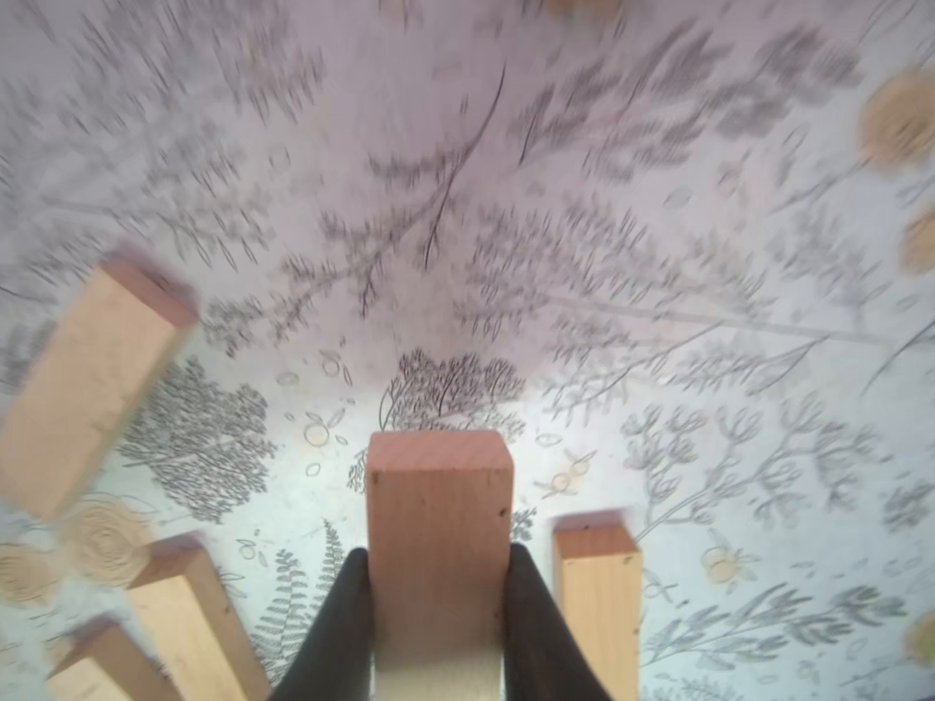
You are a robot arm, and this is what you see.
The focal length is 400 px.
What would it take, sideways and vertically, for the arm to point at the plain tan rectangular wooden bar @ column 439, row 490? Right: 0.0 centimeters; up: 3.3 centimeters.
